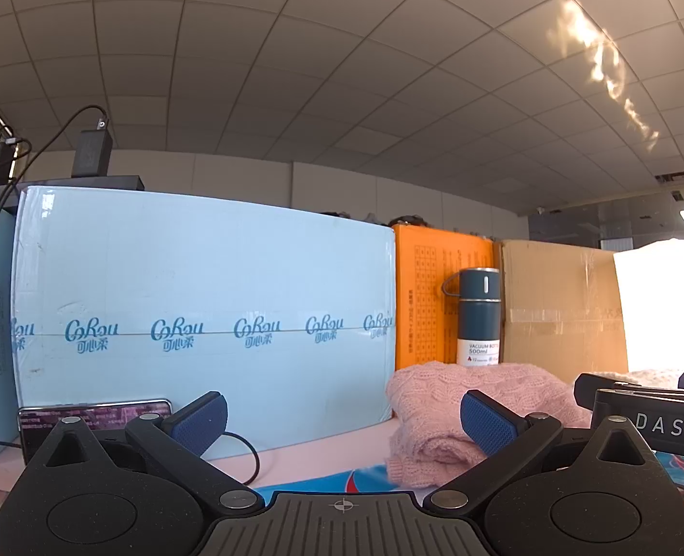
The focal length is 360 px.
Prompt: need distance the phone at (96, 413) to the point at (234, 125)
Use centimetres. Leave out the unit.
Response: 347.9

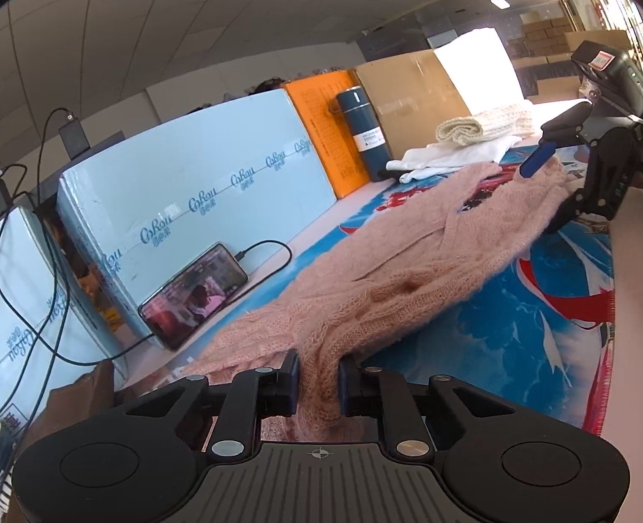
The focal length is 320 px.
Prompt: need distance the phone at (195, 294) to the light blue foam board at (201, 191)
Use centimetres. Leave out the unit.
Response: 15.1

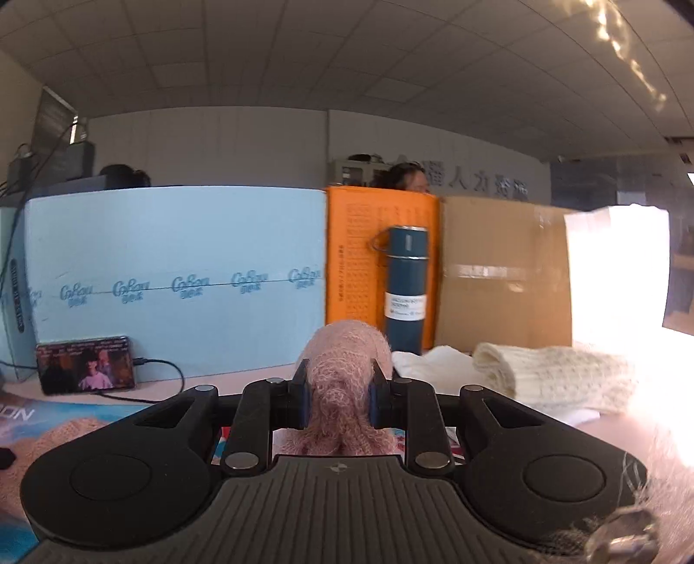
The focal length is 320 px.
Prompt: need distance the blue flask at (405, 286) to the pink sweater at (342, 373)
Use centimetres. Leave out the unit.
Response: 38.6

